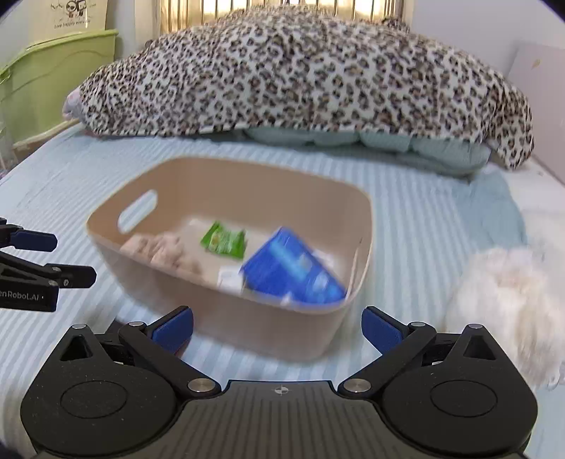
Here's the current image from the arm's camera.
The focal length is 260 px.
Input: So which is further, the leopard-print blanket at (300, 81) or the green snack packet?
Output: The leopard-print blanket.
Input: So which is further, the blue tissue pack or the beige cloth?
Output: The beige cloth.
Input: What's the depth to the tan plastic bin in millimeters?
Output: 208 millimetres.
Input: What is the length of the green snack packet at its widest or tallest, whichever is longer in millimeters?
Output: 64 millimetres.
